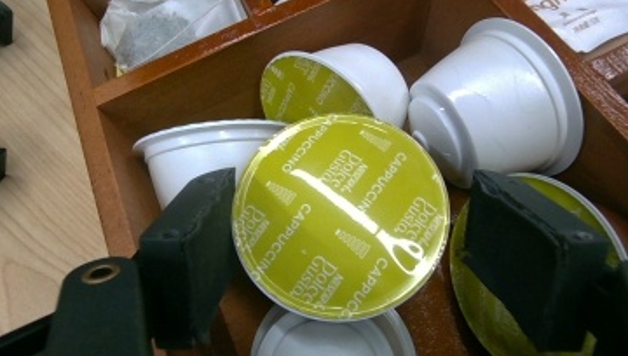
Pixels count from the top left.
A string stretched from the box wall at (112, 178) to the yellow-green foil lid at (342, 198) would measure 6.2cm.
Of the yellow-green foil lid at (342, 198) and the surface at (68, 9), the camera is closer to the yellow-green foil lid at (342, 198).
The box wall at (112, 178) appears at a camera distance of 10.2cm.
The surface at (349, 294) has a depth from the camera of 8.5cm.
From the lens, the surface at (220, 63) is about 11.9cm away.
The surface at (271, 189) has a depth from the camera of 9.0cm.
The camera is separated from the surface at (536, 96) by 9.8cm.
